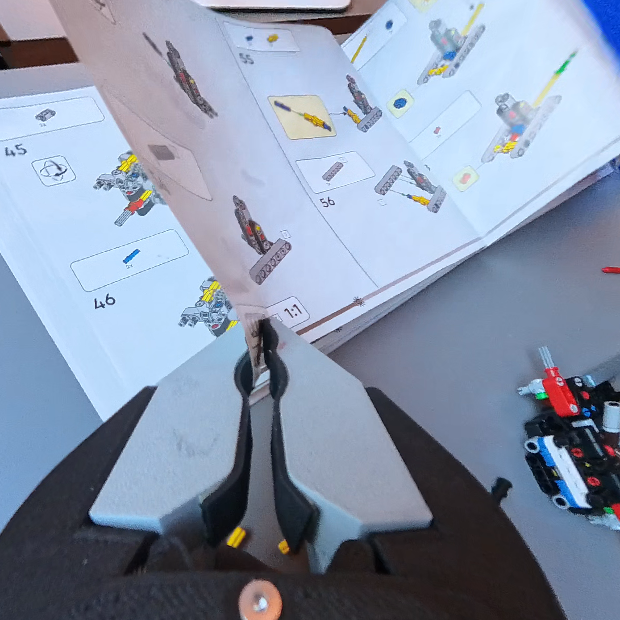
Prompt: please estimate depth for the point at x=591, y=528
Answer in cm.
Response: Around 22.2cm

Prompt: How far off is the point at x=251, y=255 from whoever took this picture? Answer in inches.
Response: Around 7.8in

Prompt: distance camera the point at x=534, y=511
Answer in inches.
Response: Around 8.3in

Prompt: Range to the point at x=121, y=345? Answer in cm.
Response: Around 15.1cm

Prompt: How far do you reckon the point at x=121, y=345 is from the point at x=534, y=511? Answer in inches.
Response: Around 9.5in

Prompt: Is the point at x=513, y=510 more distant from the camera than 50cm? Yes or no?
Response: No

